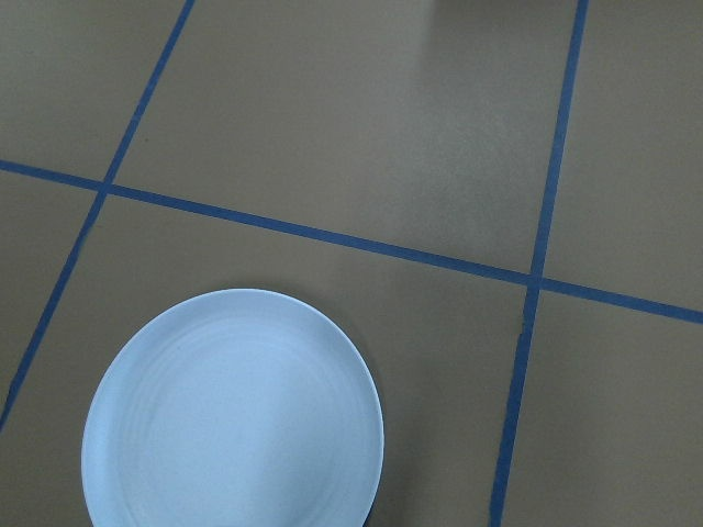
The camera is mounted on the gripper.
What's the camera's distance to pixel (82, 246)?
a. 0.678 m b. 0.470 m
b.
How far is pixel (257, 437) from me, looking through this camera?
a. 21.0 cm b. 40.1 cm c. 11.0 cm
b.
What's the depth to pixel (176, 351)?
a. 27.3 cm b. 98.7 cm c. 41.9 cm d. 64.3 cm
c.
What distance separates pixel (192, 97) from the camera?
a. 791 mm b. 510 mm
b.
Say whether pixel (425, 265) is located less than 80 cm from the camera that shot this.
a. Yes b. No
a.
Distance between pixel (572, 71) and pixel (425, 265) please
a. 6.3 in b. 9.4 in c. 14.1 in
b.
